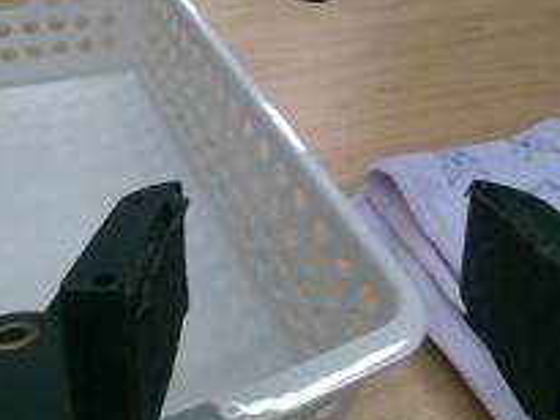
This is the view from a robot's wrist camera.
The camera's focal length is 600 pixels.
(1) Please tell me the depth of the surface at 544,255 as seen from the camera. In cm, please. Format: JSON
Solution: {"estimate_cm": 8.0}
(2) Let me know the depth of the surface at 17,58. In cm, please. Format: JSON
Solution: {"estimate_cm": 33.9}
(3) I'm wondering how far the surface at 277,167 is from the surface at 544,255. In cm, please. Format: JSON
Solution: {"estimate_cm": 14.6}
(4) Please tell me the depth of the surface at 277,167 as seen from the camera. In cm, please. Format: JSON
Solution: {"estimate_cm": 22.0}
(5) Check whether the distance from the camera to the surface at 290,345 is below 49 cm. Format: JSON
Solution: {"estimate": true}
